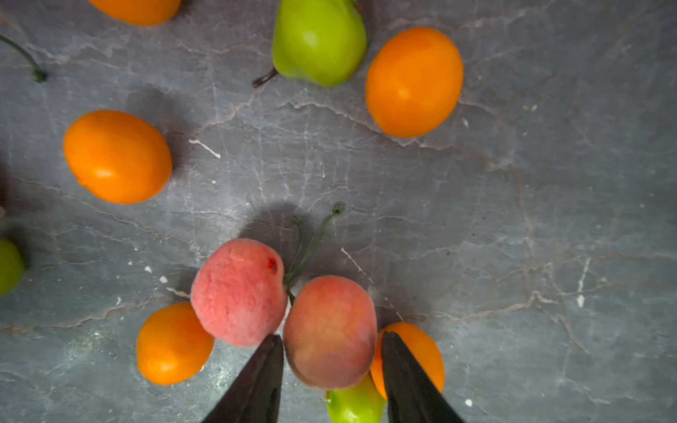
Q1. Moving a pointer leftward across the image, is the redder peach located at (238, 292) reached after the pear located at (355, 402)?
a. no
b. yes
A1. b

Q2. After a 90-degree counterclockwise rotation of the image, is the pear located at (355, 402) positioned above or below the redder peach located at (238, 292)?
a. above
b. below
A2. a

